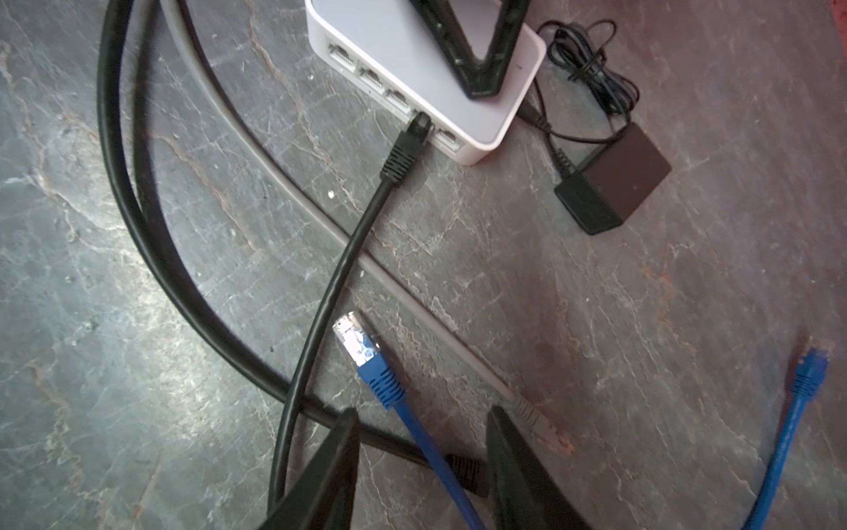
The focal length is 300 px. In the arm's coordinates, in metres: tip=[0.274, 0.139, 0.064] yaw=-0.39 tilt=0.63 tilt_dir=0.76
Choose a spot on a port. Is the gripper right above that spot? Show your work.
Port: pixel (339, 54)
Where the gripper would land: (390, 388)
Gap right in the image ~ -0.025 m
Gap up in the image ~ 0.141 m
Image right, in the arm's axes = (cos(yaw), sin(yaw)) = (cos(-0.39), sin(-0.39)) = (0.925, -0.380)
Image up, in the arm's axes = (-sin(yaw), cos(yaw)) = (0.380, 0.925)
Move = gap right * image right + gap up * image up = -0.025 * (0.925, -0.380) + 0.141 * (0.380, 0.925) = (0.030, 0.140) m
Target = tip + move = (0.274, 0.139) + (0.030, 0.140) = (0.304, 0.279) m
Length of the move = sqrt(0.030**2 + 0.140**2) = 0.143 m
Lined up (within 0.02 m)? 0.143 >= 0.02, so no
